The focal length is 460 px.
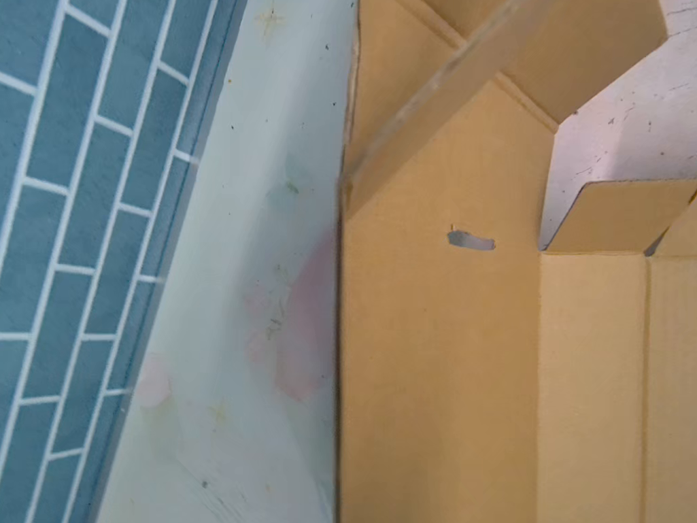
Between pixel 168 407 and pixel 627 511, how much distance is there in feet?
1.24

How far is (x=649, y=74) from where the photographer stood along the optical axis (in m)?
0.27

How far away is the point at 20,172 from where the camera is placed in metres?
0.35

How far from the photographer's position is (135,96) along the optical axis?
0.41 m

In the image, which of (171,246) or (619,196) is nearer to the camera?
(619,196)

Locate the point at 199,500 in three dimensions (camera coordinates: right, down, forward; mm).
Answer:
(-135, 203, 396)

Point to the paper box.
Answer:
(442,388)

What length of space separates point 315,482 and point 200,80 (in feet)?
1.20

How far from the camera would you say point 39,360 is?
1.329 feet

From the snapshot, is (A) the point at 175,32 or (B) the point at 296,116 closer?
(B) the point at 296,116

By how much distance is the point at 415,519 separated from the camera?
123 millimetres

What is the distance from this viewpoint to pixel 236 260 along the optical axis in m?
0.41

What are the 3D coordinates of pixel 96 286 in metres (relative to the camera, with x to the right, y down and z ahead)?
(-0.243, 0.024, 0.433)

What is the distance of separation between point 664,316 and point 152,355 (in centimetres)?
42.1

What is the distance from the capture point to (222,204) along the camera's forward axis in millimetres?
424

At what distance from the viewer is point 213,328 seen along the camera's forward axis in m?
0.41

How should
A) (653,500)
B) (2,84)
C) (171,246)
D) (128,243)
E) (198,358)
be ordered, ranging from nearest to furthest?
1. (653,500)
2. (2,84)
3. (198,358)
4. (128,243)
5. (171,246)

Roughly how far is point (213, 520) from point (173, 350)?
0.15 metres
